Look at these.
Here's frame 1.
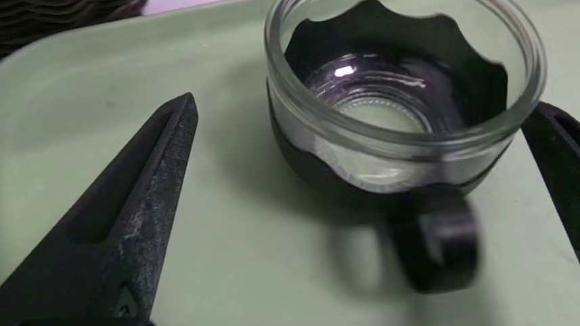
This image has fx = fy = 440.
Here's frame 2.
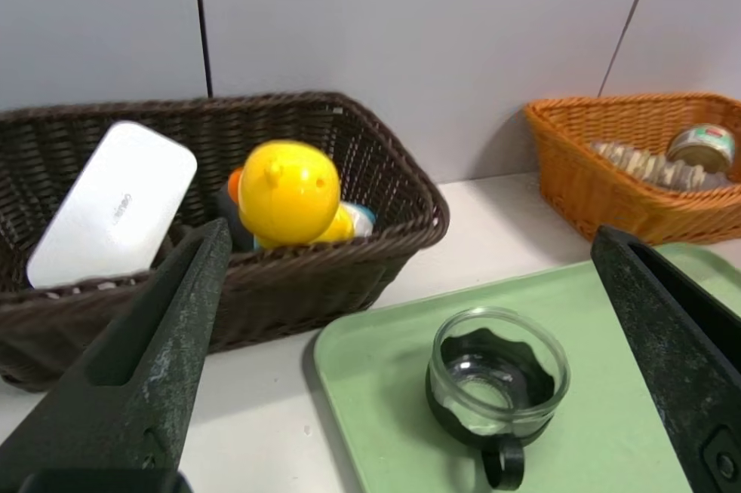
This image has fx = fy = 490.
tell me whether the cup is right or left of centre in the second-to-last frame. Right
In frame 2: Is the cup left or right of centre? Right
